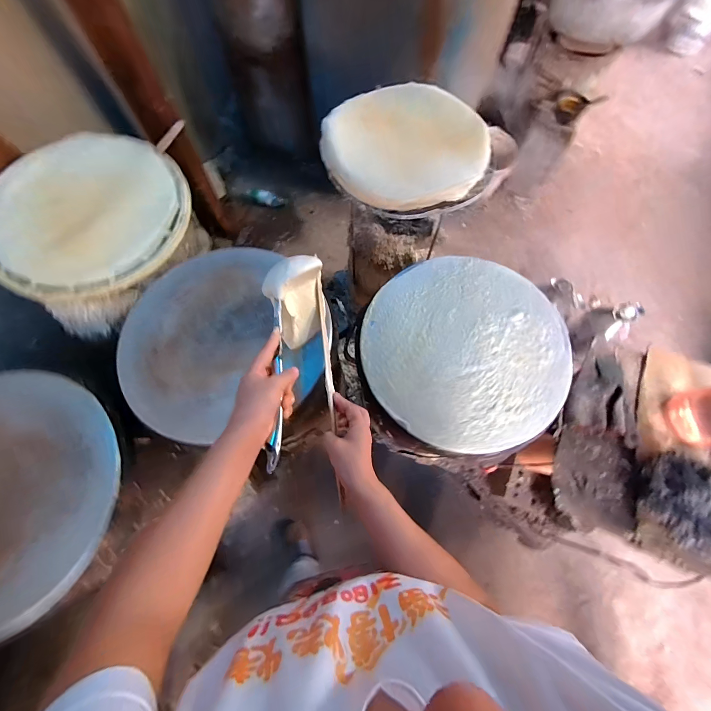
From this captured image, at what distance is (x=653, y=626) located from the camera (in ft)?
3.780

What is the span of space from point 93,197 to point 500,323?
877 millimetres

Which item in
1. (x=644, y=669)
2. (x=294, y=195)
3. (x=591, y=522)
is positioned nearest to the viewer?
(x=591, y=522)

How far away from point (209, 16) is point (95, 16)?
2.521ft

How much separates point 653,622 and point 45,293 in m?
2.082

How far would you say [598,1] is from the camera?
4.314 feet

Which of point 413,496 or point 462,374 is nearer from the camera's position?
point 462,374

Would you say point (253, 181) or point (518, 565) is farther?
point (253, 181)

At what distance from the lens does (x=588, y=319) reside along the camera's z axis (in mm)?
1175

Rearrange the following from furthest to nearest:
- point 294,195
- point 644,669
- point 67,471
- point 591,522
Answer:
point 294,195
point 644,669
point 591,522
point 67,471

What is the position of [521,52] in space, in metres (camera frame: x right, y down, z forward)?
(1.041, -1.894, 1.972)

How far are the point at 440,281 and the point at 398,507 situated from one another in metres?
0.420

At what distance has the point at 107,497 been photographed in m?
0.490

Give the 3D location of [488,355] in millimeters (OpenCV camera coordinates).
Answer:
(239, 0, 567)

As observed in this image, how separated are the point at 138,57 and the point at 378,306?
1.204 m

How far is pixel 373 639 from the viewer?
10.62 inches

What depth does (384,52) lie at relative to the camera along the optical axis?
1258mm

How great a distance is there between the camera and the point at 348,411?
18.84 inches

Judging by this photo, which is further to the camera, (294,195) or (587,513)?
(294,195)

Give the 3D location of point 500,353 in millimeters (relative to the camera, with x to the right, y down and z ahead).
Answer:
(261, -4, 568)

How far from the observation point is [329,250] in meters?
1.700

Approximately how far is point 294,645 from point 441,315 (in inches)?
20.06

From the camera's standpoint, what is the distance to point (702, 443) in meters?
0.610
